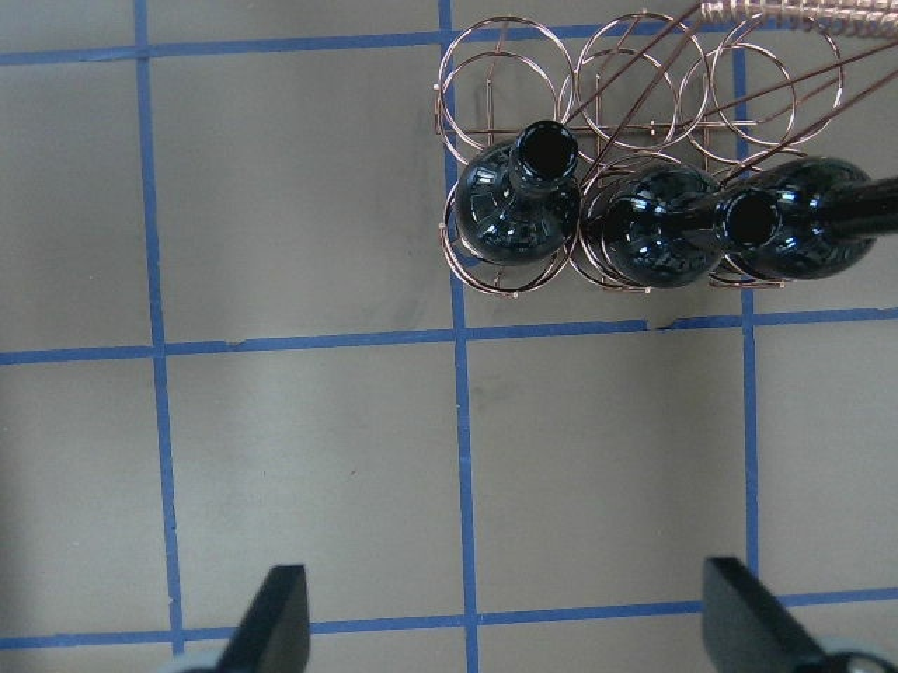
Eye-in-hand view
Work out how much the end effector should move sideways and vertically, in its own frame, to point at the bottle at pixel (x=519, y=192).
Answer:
Right 0.8 in / up 4.4 in.
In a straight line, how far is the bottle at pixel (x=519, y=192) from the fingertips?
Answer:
Approximately 7.6 in.
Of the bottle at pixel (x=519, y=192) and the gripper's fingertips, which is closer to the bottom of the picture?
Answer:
The gripper's fingertips.
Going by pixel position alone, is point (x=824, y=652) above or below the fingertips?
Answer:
Below.
